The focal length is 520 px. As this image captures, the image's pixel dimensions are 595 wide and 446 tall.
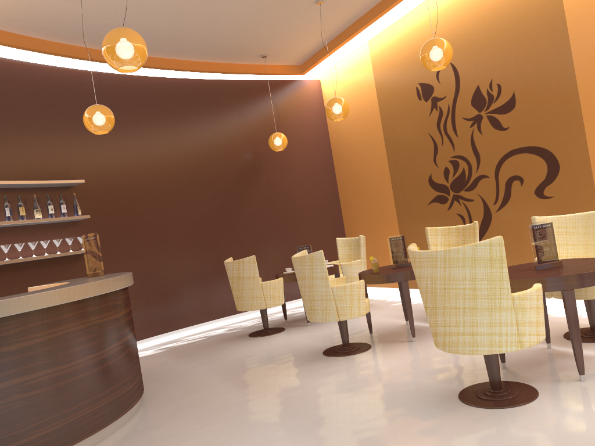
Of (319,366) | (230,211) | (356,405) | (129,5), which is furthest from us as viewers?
(230,211)

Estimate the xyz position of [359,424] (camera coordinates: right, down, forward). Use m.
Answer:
(0.38, 1.23, 3.14)

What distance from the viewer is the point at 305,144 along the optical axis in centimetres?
887

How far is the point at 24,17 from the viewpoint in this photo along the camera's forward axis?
563 centimetres

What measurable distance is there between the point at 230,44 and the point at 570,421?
6328mm

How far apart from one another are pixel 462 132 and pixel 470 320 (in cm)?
392

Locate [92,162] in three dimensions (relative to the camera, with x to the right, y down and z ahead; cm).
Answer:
(-271, -80, 679)

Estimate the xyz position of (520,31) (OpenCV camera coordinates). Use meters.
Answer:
(2.36, -2.03, 5.45)

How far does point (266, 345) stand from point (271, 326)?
3.69ft

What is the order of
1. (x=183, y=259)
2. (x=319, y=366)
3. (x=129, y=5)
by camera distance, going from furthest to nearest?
(x=183, y=259) > (x=129, y=5) > (x=319, y=366)

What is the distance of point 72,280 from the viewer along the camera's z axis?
5039 millimetres

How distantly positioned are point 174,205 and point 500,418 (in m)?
5.66

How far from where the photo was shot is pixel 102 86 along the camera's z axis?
7.03 m

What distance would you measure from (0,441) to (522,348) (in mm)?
3064

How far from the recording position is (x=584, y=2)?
4.81 m

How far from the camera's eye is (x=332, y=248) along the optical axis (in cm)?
894

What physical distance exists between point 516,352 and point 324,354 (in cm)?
173

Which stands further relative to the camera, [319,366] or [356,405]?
[319,366]

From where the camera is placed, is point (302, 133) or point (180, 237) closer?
point (180, 237)

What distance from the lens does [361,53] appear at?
26.1 feet

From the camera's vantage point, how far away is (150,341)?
7167 millimetres

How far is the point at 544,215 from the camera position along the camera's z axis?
5496 mm

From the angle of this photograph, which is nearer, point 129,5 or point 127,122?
point 129,5
